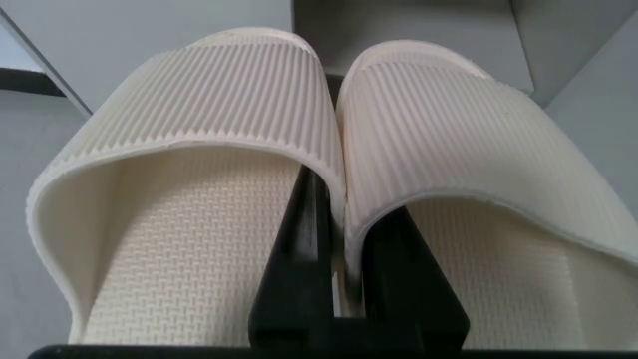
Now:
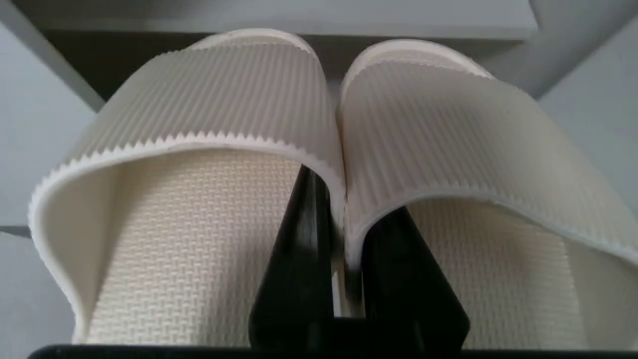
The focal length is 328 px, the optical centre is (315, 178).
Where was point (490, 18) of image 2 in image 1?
[509, 81]
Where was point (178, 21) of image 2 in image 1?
[340, 67]
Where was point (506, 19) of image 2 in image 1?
[519, 82]
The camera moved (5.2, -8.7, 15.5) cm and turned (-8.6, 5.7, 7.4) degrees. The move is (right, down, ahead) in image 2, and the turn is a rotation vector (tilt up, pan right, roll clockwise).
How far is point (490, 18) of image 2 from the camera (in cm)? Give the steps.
Same point in image 1: (509, 81)
Lens distortion: small
Corrected for the turn = (509, 81) rotated by (8.6, -5.7, -7.4) degrees = (461, 8)
Parallax in x = 461 - 490 = -29 px
Pixels from centre = 461 - 315 = 146 px
Depth = (focal length * move right - pixels from centre * move ahead) / parallax = (328 * 5.2 - 146 * 15.5) / (-29) = (1705.6 - 2263) / (-29) = -557.4 / (-29) = 19.2 cm
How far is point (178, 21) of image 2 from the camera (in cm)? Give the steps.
Same point in image 1: (340, 67)
Lens distortion: small
Corrected for the turn = (340, 67) rotated by (8.6, -5.7, -7.4) degrees = (289, 9)
Parallax in x = 289 - 178 = 111 px
Pixels from centre = 289 - 315 = -26 px
Depth = (focal length * move right - pixels from centre * move ahead) / parallax = (328 * 5.2 - (-26) * 15.5) / 111 = (1705.6 - (-403)) / 111 = 2108.6 / 111 = 19.0 cm
